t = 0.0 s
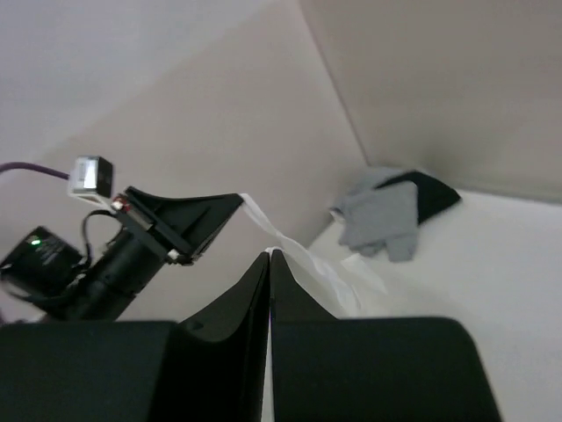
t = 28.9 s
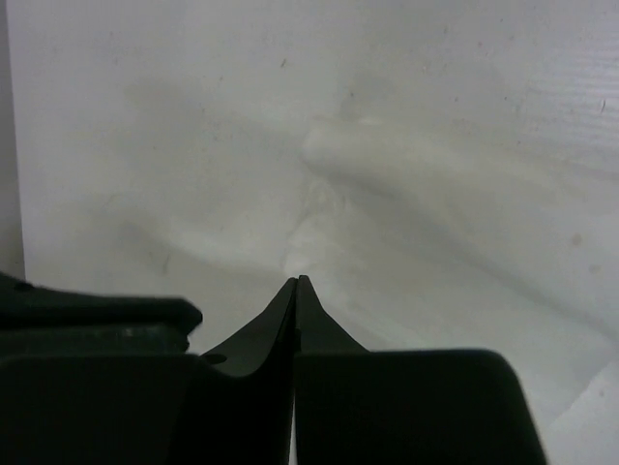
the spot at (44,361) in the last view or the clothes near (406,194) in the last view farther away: clothes near (406,194) in the last view
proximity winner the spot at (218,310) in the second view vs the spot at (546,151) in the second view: spot at (546,151) in the second view
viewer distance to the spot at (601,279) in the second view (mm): 173
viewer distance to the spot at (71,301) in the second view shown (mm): 153
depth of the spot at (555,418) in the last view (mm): 193
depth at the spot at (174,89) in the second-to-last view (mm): 740
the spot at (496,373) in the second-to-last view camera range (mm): 501
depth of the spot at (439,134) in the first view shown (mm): 801
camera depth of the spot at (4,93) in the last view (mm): 465
